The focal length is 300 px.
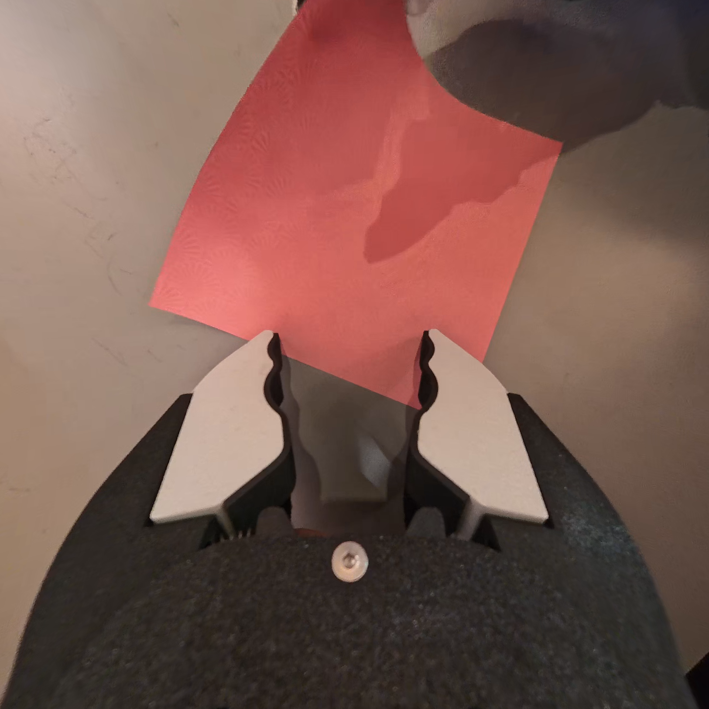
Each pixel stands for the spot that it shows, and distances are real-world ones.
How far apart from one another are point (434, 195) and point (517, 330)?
8.0 cm

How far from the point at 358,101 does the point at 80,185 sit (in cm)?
14.9

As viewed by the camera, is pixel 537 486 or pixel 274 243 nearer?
pixel 537 486

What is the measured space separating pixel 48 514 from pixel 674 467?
0.292 m

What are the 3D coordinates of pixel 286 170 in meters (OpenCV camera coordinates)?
(-0.035, -0.094, 0.152)

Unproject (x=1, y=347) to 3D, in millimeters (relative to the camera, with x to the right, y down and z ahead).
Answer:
(-171, -3, 144)

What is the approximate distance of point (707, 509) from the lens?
13.8 cm

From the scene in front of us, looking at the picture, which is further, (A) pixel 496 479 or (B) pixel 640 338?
(B) pixel 640 338

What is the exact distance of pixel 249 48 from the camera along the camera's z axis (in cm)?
15.7

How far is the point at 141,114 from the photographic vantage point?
15.4 centimetres

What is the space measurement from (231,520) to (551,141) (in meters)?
0.213

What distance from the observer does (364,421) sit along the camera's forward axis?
14.2 centimetres

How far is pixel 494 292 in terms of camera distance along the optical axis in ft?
0.483

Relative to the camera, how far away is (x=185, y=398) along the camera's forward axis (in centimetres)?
8.8

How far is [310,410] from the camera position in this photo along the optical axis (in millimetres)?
142

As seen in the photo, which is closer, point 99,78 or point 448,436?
point 448,436

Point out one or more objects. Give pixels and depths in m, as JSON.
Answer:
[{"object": "table", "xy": [76, 192], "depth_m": 0.151}, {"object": "coral paper", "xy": [345, 199], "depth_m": 0.151}]

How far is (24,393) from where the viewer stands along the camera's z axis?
0.467 feet
